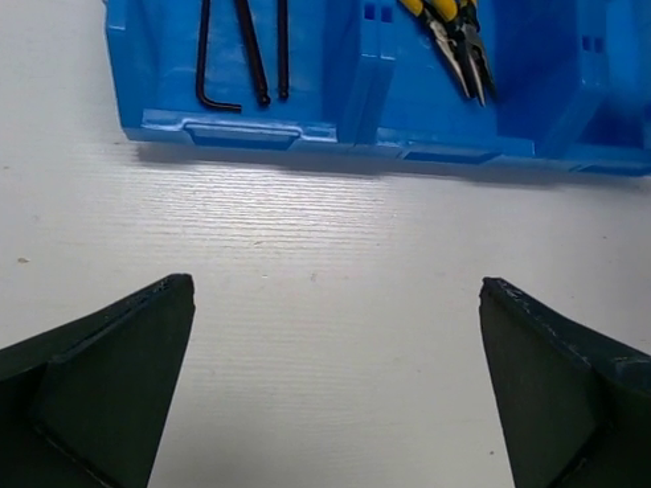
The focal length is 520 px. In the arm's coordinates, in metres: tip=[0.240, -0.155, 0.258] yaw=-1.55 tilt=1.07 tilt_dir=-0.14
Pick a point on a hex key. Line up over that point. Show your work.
Hex key: at (285, 49)
Going straight down, the gripper lands at: (252, 303)
Error right in the picture ≈ 0.017 m
Error up in the picture ≈ 0.197 m
Picture right, in the arm's axes = (cos(yaw), sin(yaw)) = (cos(-1.55), sin(-1.55)) = (0.021, -1.000)
Picture up, in the arm's axes = (-sin(yaw), cos(yaw)) = (1.000, 0.021)
Move = error right · picture right + error up · picture up = 0.017 · (0.021, -1.000) + 0.197 · (1.000, 0.021) = (0.197, -0.013) m
New position = tip + move = (0.240, -0.155) + (0.197, -0.013) = (0.437, -0.168) m
Distance to move = √(0.197² + (-0.013)²) = 0.197 m
Lined up to begin with (within 0.02 m)? 0.197 ≥ 0.02, so no
